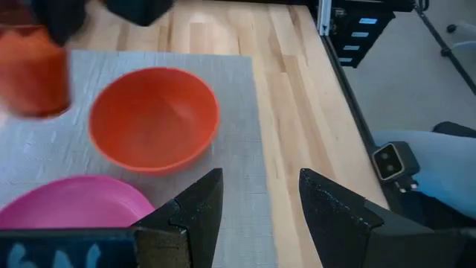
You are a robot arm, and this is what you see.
how far away is the placemat at (238, 150) from the camera in this shot 35.5 cm.
how far away is the bowl at (154, 117) from the camera in this shot 35.1 cm.
